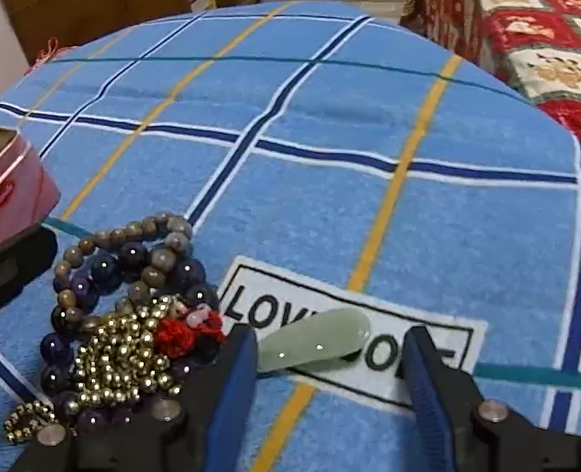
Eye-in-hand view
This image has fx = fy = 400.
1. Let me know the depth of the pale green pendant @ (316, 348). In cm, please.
around 11.9cm
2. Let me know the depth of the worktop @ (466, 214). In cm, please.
around 13.3cm
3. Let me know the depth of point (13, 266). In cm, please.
around 10.8cm
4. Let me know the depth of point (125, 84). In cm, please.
around 26.3cm
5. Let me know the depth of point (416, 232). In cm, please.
around 13.8cm
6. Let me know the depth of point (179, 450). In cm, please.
around 6.8cm
